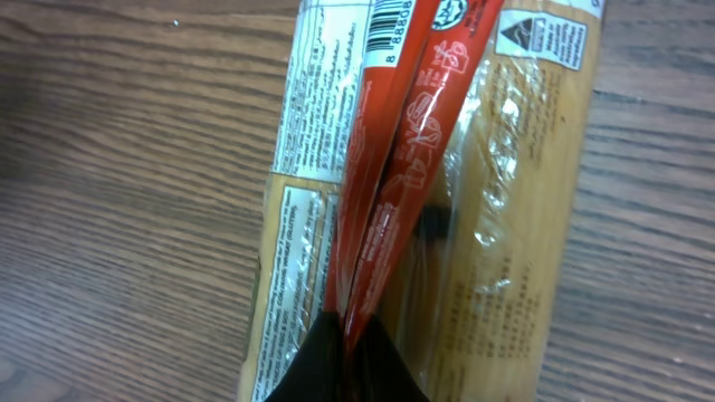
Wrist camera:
Q: Please estimate how far the surface at (x=313, y=353) lies from the surface at (x=445, y=231). Roughly is fine. Say it as you would aloud.
A: Four centimetres
Q: Judging from the image, how far is the surface at (x=361, y=66) from the surface at (x=565, y=365)? Roughly is fine. Say it as you would aloud.
A: Eleven centimetres
Q: Camera distance of the surface at (x=565, y=365)? Roughly is fine. Say it as you would aloud.
A: Eleven centimetres
Q: How far is the surface at (x=361, y=66) from where the picture was taken? Roughly is fine. Say it as you would aloud.
A: Nine centimetres
